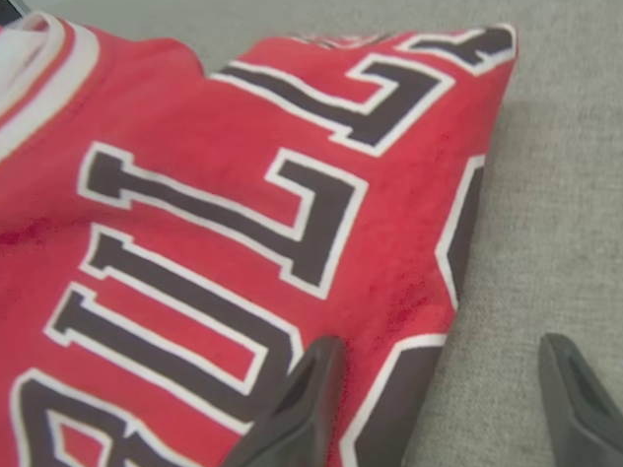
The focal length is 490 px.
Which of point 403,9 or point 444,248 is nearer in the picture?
point 444,248

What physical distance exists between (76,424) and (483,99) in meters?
0.115

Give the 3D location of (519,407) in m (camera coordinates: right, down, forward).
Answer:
(0.043, 0.036, 0.092)

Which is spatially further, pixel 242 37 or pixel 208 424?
pixel 242 37

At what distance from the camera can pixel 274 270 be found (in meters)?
0.109

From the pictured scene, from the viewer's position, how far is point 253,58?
13.1 cm

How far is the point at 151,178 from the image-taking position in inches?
4.77

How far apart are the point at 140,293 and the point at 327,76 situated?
2.56 inches

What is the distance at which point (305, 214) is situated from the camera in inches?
4.30

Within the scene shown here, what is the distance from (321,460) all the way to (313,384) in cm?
1.4

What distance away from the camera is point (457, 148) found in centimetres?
11.0

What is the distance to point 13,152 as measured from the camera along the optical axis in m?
0.165

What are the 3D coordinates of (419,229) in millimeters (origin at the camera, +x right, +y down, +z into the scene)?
(23, -1, 105)

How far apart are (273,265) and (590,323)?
0.071m

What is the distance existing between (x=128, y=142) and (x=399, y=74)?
0.063 metres

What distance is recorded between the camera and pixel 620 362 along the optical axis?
8.6 centimetres

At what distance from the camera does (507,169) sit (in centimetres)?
13.0

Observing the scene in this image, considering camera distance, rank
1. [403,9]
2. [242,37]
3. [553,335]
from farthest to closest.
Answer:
[242,37] > [403,9] > [553,335]

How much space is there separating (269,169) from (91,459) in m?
0.071

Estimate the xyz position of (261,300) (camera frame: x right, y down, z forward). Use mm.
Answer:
(-10, 14, 108)

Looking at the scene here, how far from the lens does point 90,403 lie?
11.1cm

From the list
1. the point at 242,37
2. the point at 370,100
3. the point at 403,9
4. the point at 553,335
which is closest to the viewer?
the point at 553,335
